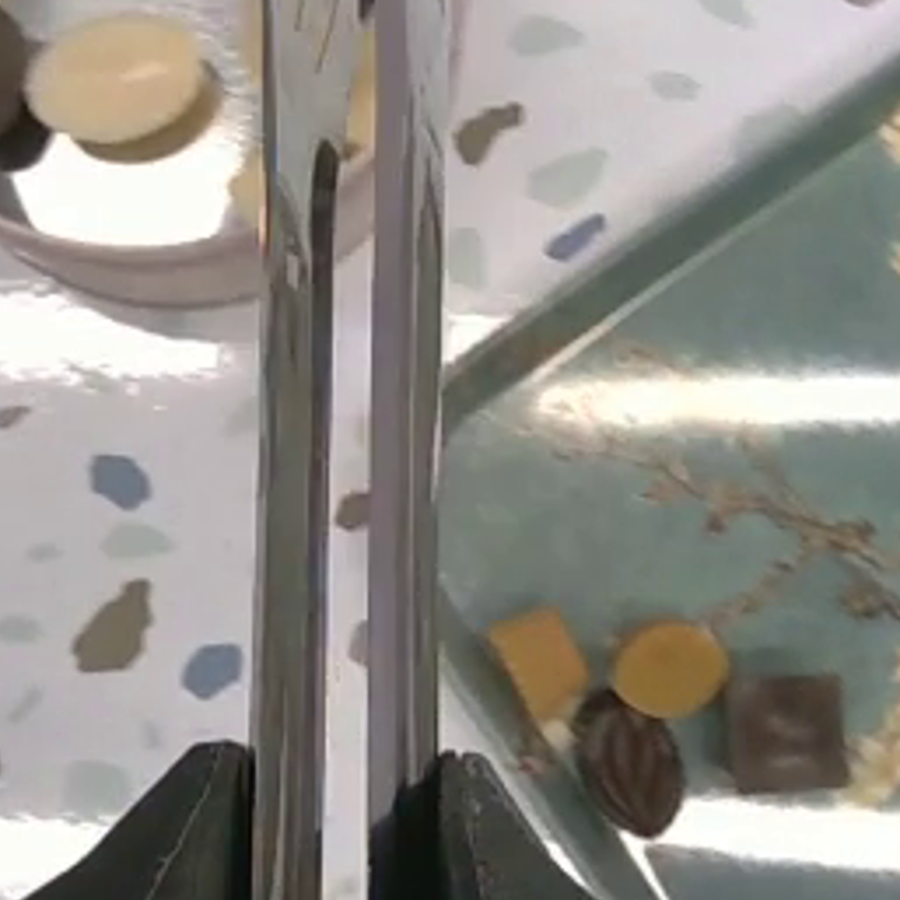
What would you say the width of the chocolate at 786,719 is (inches)? A rough figure will do.
1
The chocolate at 786,719 — depth (inches)? A rough figure will do.
12
